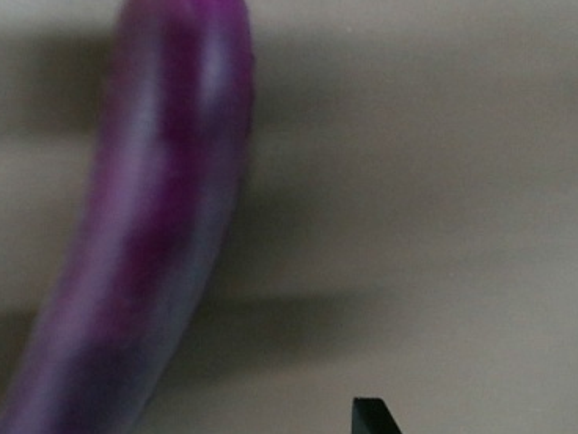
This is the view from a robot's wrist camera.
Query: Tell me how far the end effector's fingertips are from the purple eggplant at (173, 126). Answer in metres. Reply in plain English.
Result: Measured at the fingertips, my distance to the purple eggplant at (173, 126) is 0.077 metres.
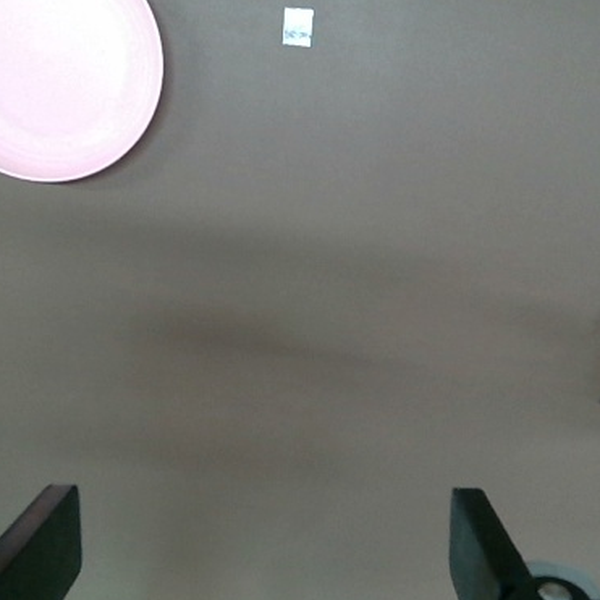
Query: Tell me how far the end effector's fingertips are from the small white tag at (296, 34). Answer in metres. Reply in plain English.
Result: Measured at the fingertips, my distance to the small white tag at (296, 34) is 0.448 metres.
